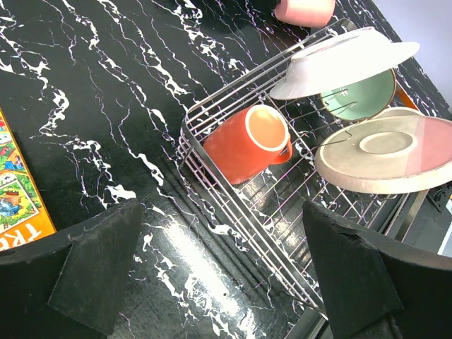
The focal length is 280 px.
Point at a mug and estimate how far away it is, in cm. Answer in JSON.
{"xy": [248, 143], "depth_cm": 29.8}
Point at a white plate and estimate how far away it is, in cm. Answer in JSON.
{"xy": [352, 56], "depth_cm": 34.0}
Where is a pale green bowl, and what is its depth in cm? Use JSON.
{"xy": [372, 93], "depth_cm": 47.1}
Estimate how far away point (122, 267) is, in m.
0.120
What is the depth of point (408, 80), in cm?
73.0
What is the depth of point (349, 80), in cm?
32.6
